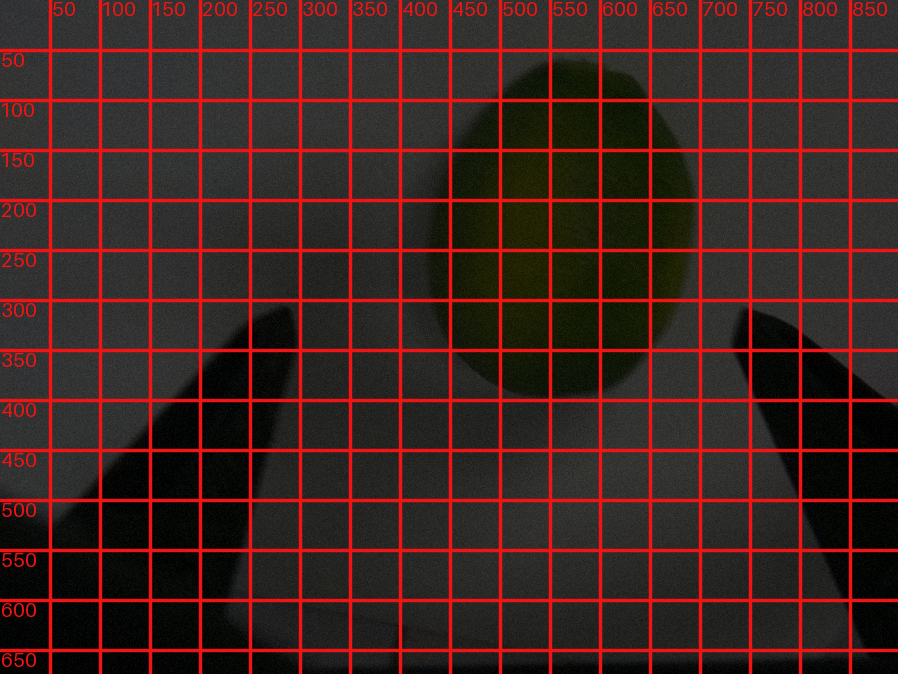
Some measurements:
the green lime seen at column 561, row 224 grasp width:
6.2 centimetres
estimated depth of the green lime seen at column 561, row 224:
12.9 centimetres
